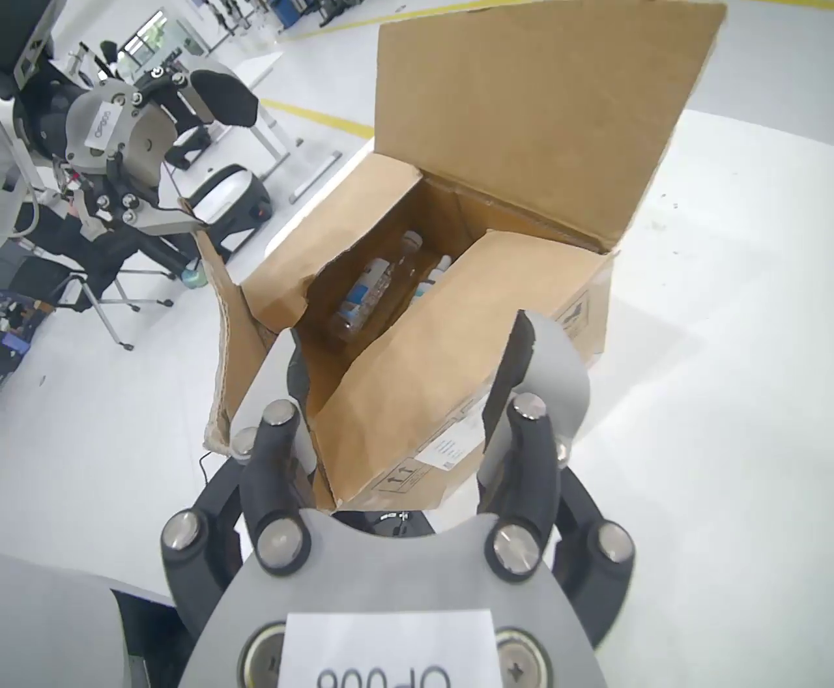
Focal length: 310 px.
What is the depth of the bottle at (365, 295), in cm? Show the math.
Real span ≈ 17.9 cm
Edge pixels: (331, 332), (420, 236)
Span in the image = √((420 − 331)² + (332 − 236)²) = 131 px
Depth = focal length × real span ÷ span in the image = 310 × 17.9 ÷ 131 = 42.4 cm
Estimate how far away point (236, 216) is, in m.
1.877
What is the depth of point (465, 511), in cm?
29.8
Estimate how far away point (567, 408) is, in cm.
8.0
